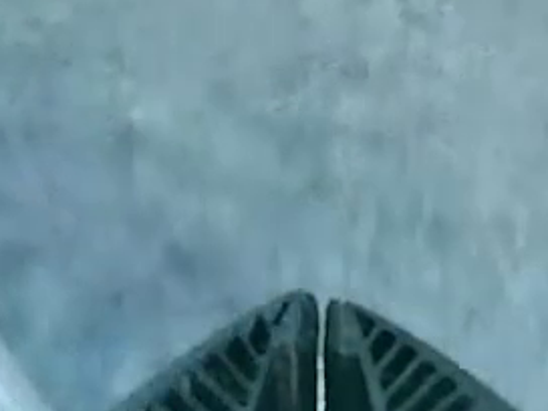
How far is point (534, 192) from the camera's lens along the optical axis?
20.5cm

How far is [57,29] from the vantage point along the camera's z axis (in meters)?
0.234

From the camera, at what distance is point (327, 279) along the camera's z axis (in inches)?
7.80

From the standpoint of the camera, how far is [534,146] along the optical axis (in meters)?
0.211

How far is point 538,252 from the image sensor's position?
0.651 feet

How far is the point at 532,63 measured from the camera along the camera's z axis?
0.729 feet
